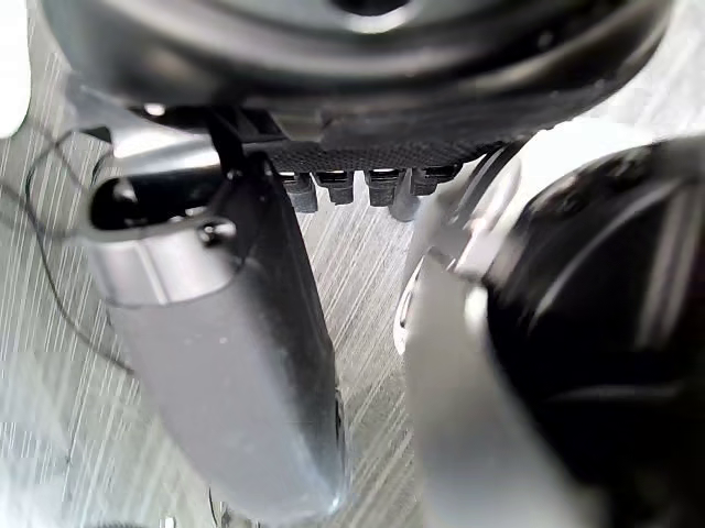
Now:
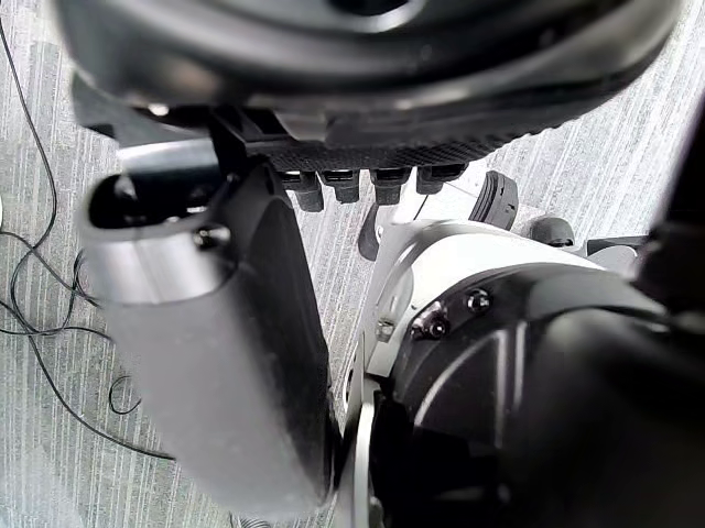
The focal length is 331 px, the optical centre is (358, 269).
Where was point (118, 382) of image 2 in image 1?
hidden
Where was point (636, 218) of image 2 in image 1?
hidden
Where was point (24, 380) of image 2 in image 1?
[26, 280]
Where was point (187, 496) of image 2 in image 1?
hidden
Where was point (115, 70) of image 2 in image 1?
on the gripper
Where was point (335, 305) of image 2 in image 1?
[348, 262]
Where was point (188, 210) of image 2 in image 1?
on the gripper
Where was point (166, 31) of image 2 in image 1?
on the gripper
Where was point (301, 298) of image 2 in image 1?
on the gripper
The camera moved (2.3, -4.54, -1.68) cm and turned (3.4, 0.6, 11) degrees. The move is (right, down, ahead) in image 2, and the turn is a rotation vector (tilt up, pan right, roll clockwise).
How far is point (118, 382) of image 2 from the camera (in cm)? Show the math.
Same point in image 1: hidden, so can't triangulate
Estimated depth: about 79.3 cm
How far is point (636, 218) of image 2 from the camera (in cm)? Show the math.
Same point in image 1: hidden, so can't triangulate
Estimated depth: about 62.5 cm
